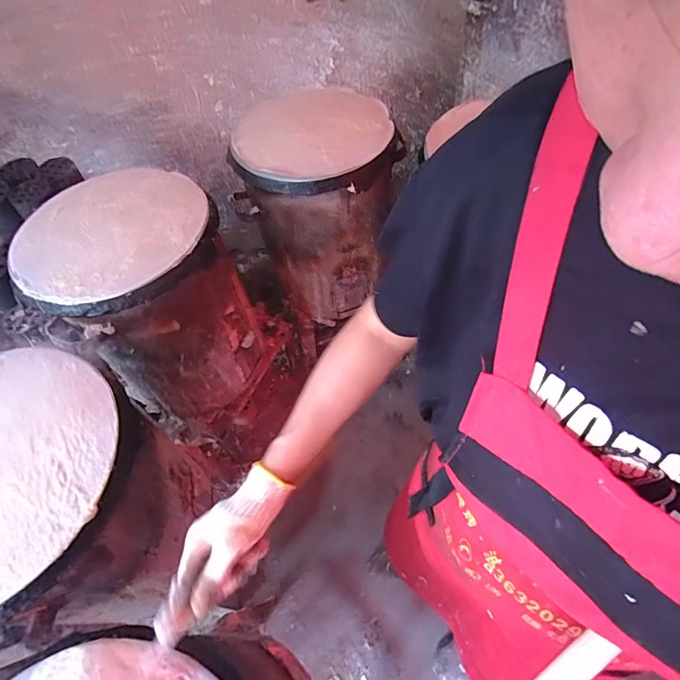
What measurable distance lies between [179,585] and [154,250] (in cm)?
58.3

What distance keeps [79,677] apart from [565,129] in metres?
0.62

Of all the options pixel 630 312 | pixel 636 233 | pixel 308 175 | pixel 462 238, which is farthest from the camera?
pixel 308 175

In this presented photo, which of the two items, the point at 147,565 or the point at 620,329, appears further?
the point at 147,565

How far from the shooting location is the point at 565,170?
21.6 centimetres

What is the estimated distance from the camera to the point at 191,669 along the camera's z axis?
0.44 metres

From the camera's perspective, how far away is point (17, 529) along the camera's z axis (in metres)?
0.53

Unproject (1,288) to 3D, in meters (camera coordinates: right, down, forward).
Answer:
(-0.853, -0.131, 1.072)

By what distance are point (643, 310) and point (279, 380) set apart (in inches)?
55.29

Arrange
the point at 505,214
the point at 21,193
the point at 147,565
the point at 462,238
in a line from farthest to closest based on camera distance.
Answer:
the point at 21,193, the point at 147,565, the point at 462,238, the point at 505,214

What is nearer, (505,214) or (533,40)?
(505,214)

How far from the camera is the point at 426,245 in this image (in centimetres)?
31.1

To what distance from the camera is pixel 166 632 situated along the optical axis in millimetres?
391

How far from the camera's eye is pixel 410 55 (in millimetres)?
1516

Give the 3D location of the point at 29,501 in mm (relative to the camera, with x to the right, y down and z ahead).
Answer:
(-399, 208, 546)

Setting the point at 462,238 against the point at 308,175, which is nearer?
the point at 462,238

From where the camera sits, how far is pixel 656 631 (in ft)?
0.78

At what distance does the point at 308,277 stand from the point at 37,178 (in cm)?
75.2

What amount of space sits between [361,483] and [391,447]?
15.9 cm

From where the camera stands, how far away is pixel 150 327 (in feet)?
2.74

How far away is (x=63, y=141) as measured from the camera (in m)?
1.45

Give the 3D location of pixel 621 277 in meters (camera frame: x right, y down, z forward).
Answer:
(0.137, -0.031, 0.207)

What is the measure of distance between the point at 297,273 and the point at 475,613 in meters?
0.90
